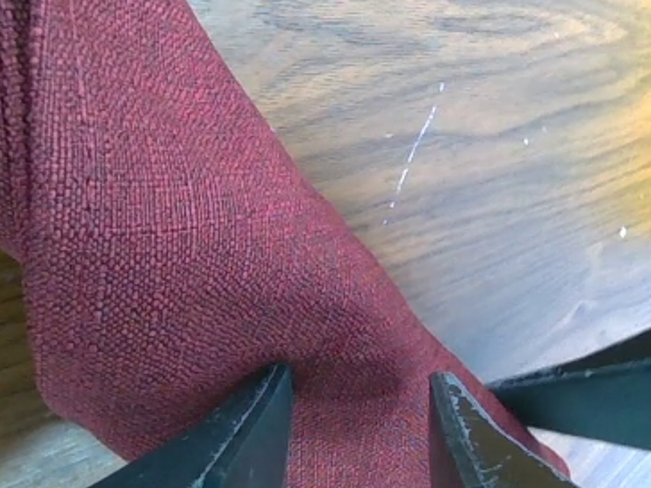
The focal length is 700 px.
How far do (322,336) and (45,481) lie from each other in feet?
0.213

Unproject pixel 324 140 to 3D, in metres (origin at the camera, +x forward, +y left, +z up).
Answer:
(0.178, 0.000, 0.026)

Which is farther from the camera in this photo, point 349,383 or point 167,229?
point 349,383

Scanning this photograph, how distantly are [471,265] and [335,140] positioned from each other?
0.080 meters

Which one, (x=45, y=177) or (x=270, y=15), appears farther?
(x=270, y=15)

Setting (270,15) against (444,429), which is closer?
(444,429)

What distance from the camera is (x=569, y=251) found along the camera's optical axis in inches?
11.07

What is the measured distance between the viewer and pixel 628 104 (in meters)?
0.283

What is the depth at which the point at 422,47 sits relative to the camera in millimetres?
192

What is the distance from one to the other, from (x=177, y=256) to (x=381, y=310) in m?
0.053

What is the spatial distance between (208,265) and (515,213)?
0.146 meters

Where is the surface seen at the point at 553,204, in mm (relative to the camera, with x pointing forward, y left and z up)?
(262, -88, 15)

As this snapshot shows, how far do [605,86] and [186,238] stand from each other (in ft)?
0.664

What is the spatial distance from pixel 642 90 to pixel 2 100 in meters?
0.259

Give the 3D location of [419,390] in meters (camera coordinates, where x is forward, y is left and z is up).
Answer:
(0.170, -0.023, -0.036)

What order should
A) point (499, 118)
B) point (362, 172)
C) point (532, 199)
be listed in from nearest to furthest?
point (362, 172), point (499, 118), point (532, 199)

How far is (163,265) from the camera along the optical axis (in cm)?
12.7

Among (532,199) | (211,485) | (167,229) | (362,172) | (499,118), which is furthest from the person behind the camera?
(532,199)

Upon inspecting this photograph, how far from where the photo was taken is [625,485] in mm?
409

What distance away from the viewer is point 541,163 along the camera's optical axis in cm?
24.9

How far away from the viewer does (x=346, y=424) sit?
0.539ft

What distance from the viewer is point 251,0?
0.504 feet

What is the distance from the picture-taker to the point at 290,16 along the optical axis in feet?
0.530
